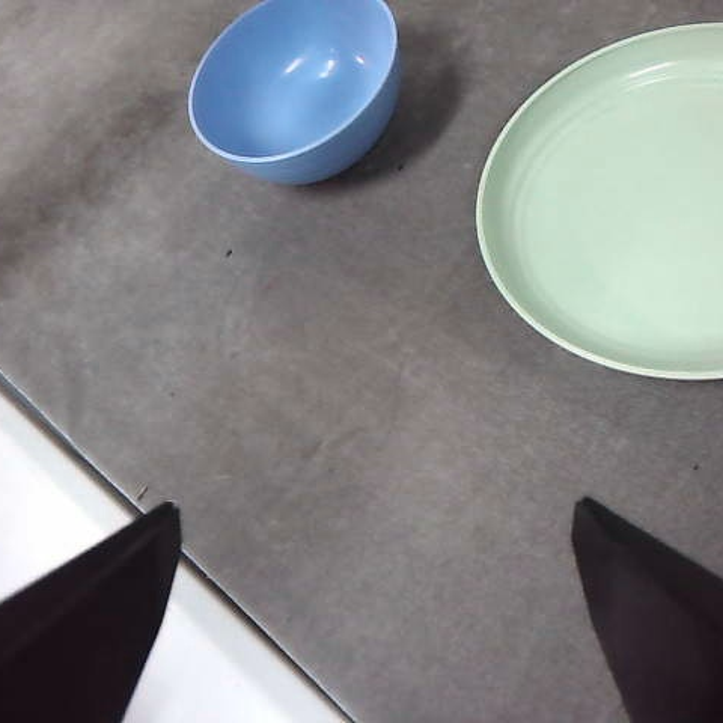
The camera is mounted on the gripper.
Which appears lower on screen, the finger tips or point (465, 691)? point (465, 691)
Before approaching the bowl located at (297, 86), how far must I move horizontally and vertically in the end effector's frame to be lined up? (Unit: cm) 5.4 centimetres left; 7.8 centimetres up
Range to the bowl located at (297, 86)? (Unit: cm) 46.7 centimetres
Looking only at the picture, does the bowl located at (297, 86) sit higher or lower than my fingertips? higher
